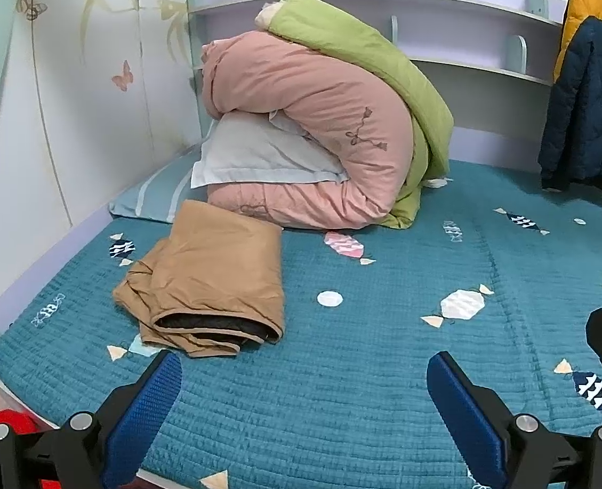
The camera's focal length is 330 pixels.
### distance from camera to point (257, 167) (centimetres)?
~71.1 cm

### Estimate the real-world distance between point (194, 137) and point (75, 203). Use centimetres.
~63.9 cm

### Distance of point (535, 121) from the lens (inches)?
~38.2 in

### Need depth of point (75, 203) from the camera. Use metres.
~0.674 m

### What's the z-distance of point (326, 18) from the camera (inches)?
~26.9 in

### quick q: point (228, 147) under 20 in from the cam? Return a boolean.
false

